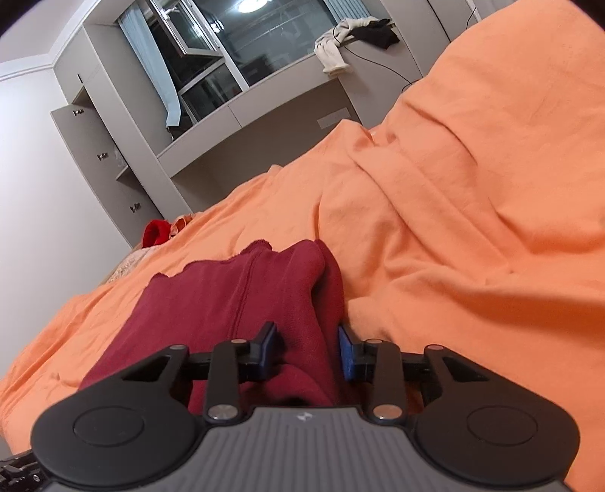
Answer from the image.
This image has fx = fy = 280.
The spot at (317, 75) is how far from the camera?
1.410 metres
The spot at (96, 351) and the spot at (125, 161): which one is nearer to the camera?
the spot at (96, 351)
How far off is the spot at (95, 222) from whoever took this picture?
1.746 metres
